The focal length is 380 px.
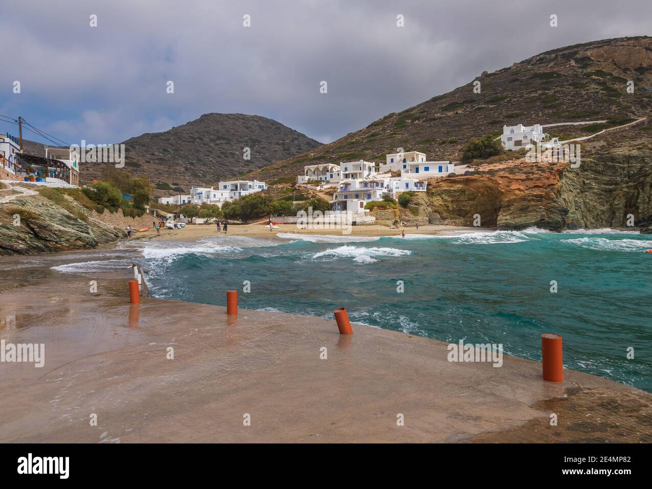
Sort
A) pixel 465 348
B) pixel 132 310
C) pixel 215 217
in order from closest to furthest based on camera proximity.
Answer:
1. pixel 465 348
2. pixel 132 310
3. pixel 215 217

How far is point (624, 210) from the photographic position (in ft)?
167

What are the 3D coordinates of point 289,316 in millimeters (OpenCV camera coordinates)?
(-994, 1967, 10378)

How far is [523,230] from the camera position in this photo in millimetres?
50347

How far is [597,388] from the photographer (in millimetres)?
5633

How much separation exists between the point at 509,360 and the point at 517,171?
54.9m

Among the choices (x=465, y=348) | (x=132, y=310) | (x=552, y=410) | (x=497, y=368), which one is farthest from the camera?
(x=132, y=310)

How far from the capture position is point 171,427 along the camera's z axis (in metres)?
4.11

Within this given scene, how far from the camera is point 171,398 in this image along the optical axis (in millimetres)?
4927

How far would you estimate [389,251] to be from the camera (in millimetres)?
29915

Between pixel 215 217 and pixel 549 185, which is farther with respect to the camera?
pixel 215 217

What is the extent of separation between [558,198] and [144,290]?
5245 cm

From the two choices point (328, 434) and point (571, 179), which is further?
point (571, 179)

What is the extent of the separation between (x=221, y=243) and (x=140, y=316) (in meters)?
28.2

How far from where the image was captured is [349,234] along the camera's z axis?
154ft

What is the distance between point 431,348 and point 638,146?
61155mm

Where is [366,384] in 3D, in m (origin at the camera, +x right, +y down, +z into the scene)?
(0.59, 2.06, 5.58)

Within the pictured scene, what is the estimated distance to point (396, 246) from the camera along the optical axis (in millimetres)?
34469

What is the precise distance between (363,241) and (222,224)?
33470 mm

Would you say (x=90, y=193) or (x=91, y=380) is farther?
(x=90, y=193)

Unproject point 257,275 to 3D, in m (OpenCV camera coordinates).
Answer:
(-3.63, 1.65, 20.22)

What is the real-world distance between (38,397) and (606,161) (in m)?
64.3

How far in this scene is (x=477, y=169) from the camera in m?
63.2
